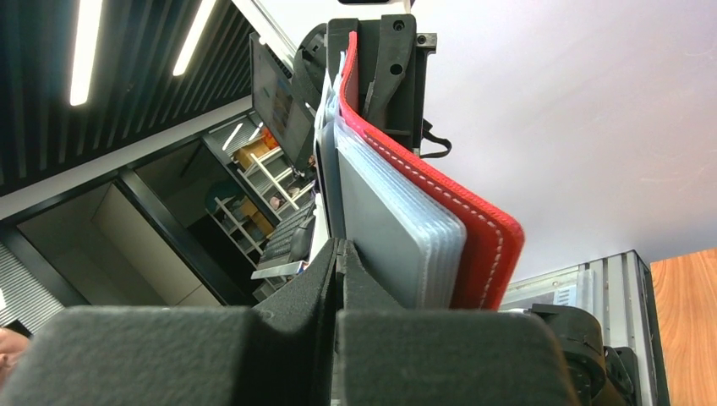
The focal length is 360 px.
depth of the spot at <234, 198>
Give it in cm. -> 444.0
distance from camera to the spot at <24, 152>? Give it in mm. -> 2795
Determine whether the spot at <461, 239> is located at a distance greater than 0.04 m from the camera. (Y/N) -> Y
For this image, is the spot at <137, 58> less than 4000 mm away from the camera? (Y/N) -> Y
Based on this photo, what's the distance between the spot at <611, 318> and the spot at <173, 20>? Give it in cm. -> 325.8
